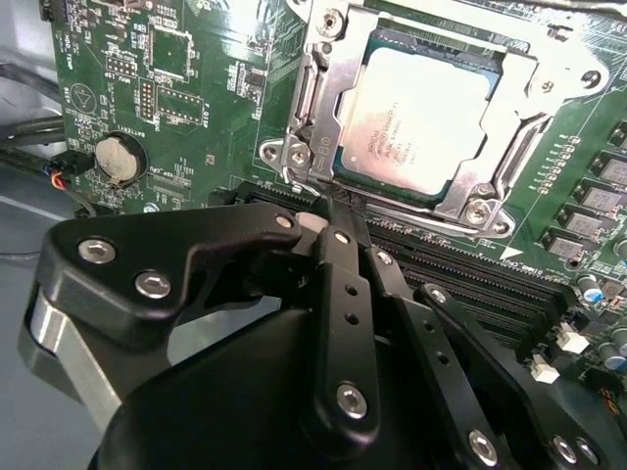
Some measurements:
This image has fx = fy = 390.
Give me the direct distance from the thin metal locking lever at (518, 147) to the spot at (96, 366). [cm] ~13.2 cm.
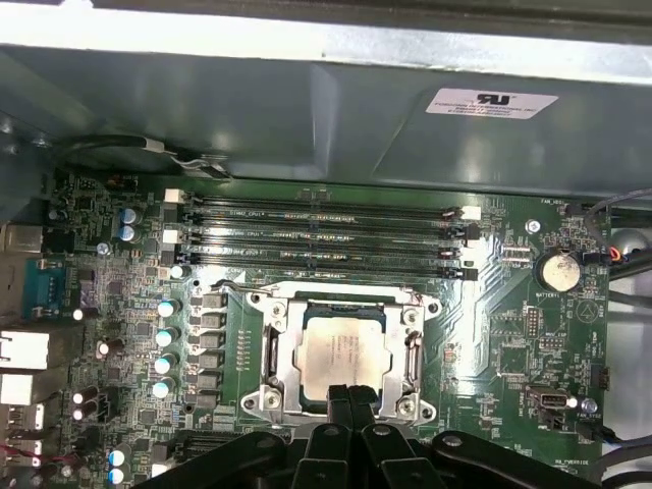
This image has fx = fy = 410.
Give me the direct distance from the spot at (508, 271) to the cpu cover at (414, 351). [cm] ~6.8 cm.
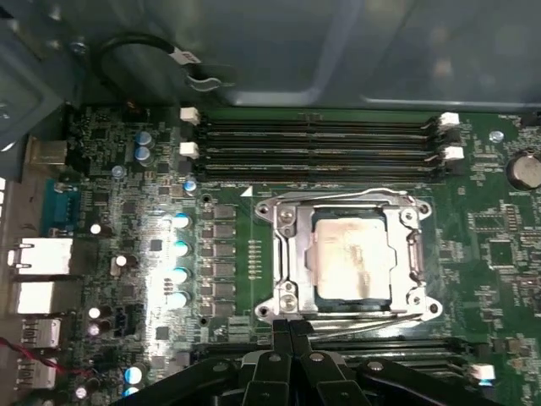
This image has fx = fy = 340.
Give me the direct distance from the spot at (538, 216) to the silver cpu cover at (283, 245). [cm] ~15.6 cm.
